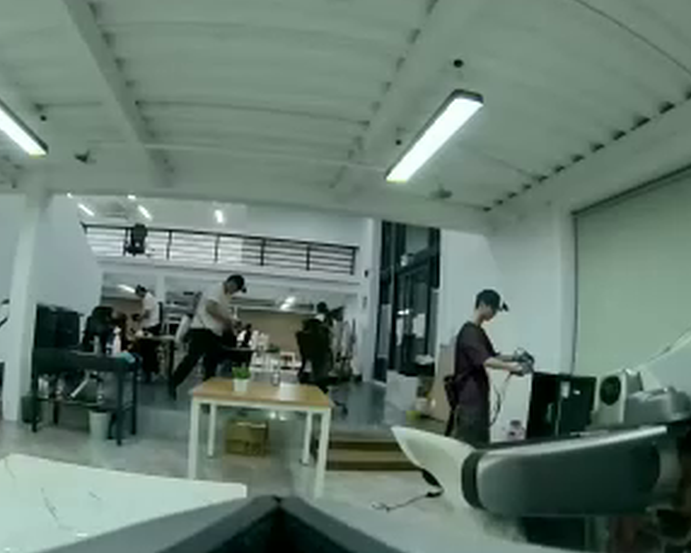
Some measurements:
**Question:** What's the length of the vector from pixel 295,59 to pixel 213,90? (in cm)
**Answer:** 69.7 centimeters

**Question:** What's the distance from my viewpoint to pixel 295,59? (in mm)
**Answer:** 2207 millimeters

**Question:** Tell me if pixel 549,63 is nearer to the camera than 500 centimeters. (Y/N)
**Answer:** Y

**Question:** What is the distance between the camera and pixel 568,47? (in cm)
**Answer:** 192.7 centimeters

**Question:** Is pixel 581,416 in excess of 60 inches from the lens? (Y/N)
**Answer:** Y

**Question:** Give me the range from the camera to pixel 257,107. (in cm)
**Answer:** 271.2 centimeters

